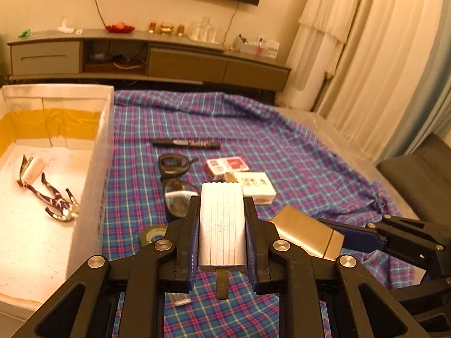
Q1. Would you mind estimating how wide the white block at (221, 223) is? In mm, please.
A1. roughly 20 mm

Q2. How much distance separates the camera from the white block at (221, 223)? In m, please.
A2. roughly 0.095 m

